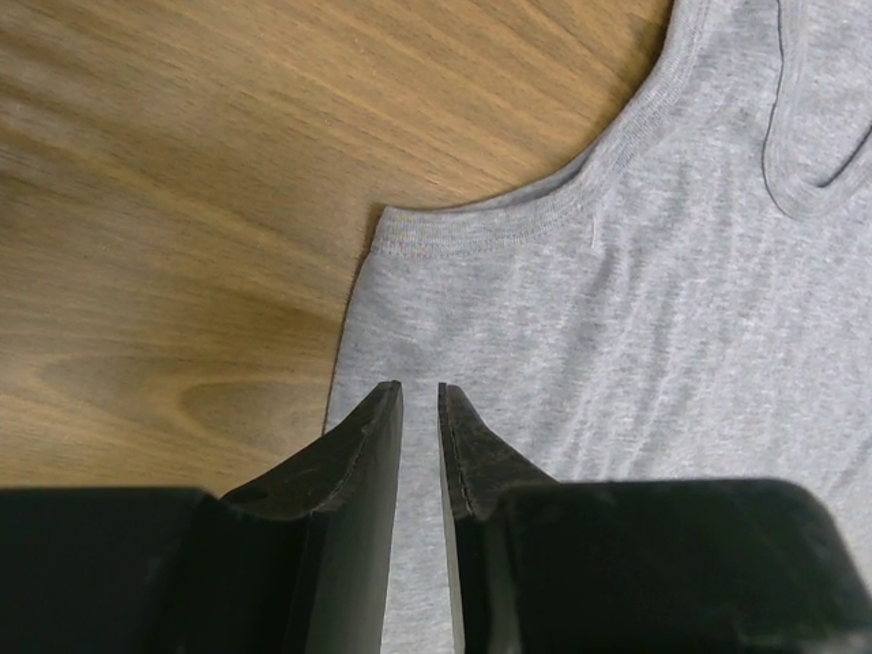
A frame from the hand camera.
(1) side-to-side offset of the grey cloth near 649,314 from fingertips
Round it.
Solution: With respect to the gripper tips, the lateral displacement of the grey cloth near 649,314 is 9 cm right.
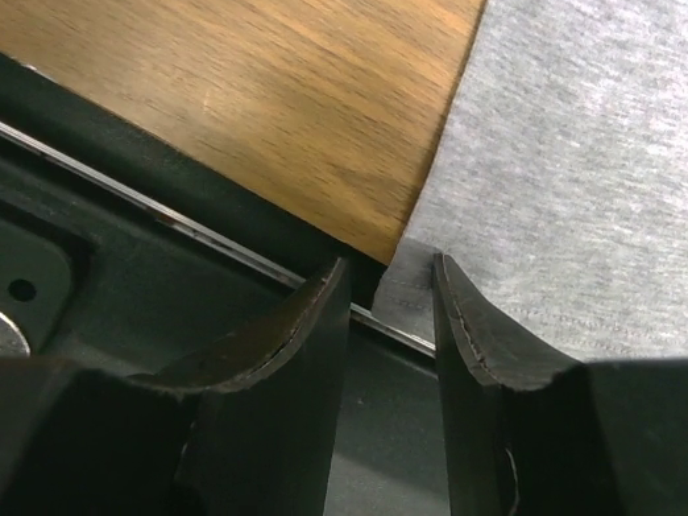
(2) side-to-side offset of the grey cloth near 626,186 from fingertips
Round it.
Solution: With respect to the gripper tips, the lateral displacement of the grey cloth near 626,186 is 7 cm right.
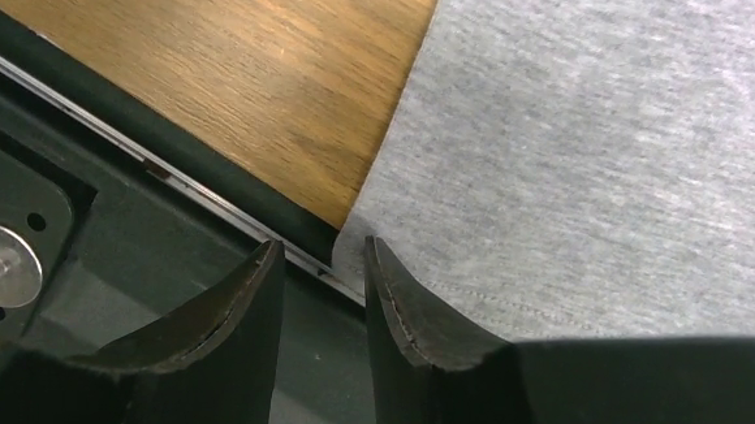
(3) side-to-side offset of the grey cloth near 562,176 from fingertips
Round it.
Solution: With respect to the gripper tips, the lateral displacement of the grey cloth near 562,176 is 6 cm right.
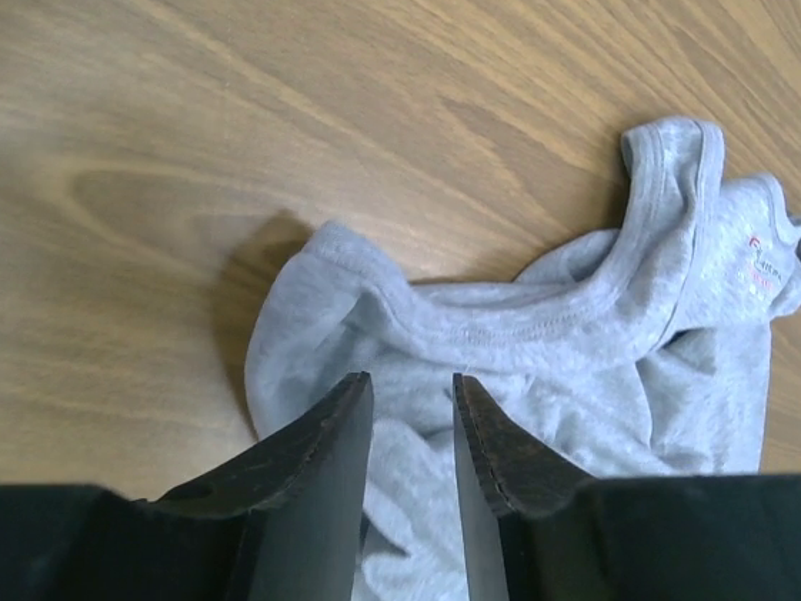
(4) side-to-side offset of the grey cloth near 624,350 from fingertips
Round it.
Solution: With respect to the gripper tips, the lateral displacement of the grey cloth near 624,350 is 9 cm right.
